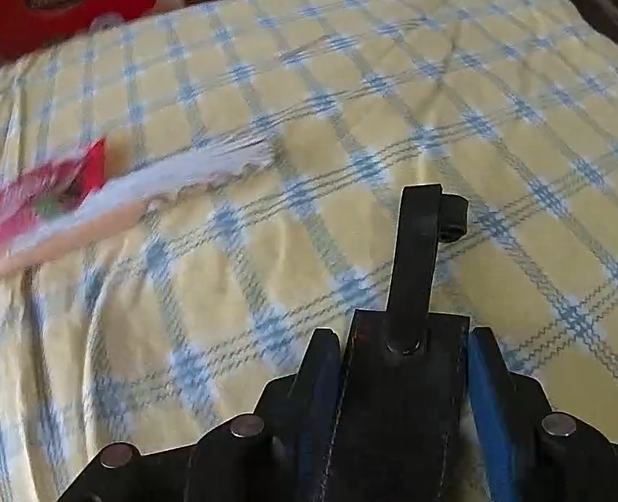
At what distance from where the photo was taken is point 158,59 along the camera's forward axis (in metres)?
0.24

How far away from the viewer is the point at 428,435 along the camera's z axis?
108mm

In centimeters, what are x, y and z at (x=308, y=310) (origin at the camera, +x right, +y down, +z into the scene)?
(0.0, 1.9, 14.1)

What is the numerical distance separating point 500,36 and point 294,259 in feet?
0.62

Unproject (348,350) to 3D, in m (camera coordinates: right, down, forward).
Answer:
(0.011, 0.029, 0.126)

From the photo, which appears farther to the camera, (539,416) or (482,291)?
(482,291)

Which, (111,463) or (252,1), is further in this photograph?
(252,1)

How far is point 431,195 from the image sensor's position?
14.0cm

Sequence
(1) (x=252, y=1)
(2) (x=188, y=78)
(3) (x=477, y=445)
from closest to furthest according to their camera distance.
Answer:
(3) (x=477, y=445), (2) (x=188, y=78), (1) (x=252, y=1)

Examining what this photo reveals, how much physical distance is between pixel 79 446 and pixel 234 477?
0.08 meters

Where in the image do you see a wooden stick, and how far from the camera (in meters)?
(45, 254), 0.161 meters

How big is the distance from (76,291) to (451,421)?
0.14 m

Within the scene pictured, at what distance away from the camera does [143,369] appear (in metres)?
0.13

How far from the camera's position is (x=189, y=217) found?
16.7 centimetres

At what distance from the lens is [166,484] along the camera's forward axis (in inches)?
2.97

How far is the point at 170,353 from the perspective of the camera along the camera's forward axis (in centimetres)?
13.7

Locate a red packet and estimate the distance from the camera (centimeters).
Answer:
(37, 204), 16.6 centimeters

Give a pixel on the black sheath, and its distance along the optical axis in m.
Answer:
(390, 456), 0.107 m

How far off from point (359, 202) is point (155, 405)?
0.10 m

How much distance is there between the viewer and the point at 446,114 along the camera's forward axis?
0.614 feet
